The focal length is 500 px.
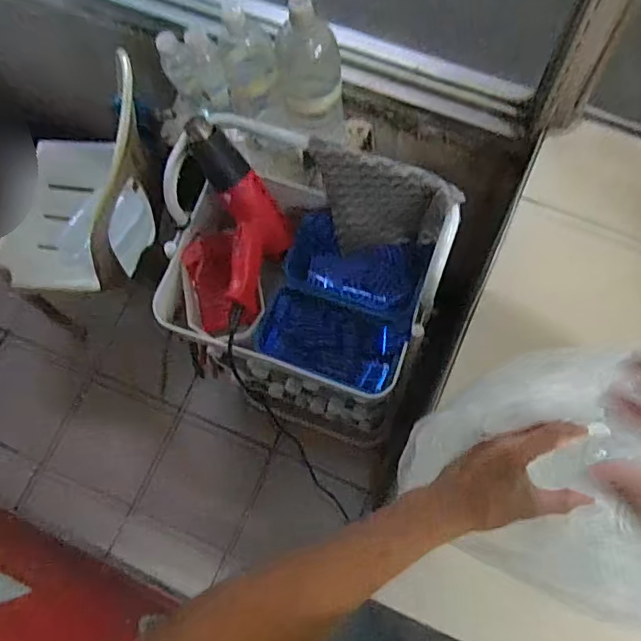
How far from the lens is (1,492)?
4.854 feet

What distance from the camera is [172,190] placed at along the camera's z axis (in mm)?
803

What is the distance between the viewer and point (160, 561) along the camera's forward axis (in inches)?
55.73

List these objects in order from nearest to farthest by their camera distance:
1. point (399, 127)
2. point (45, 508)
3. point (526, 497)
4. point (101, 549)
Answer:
point (526, 497) < point (399, 127) < point (101, 549) < point (45, 508)

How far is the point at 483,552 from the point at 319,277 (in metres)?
0.547

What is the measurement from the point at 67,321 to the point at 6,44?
2.358 feet

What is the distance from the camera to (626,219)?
0.771 metres

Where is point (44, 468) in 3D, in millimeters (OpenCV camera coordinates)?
(-824, 452, 1560)

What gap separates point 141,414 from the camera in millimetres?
1668

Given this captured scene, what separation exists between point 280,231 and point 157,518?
1.033 metres

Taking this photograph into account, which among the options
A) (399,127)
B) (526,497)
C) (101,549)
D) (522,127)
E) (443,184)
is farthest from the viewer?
(101,549)

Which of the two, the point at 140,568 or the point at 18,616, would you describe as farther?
the point at 140,568

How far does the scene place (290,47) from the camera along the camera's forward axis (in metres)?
0.726

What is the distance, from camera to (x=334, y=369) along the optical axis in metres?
0.806

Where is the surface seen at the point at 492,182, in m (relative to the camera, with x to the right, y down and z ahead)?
(0.324, -0.256, 0.940)

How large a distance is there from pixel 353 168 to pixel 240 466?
3.305ft

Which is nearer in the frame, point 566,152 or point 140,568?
point 566,152

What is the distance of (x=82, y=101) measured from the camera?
1539 millimetres

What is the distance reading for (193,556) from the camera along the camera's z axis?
1.409 metres

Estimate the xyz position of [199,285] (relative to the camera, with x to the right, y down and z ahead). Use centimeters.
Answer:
(-20.0, -5.5, 88.0)

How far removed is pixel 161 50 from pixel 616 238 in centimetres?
75.9

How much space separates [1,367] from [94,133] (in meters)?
0.780

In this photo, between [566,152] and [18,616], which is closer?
[566,152]
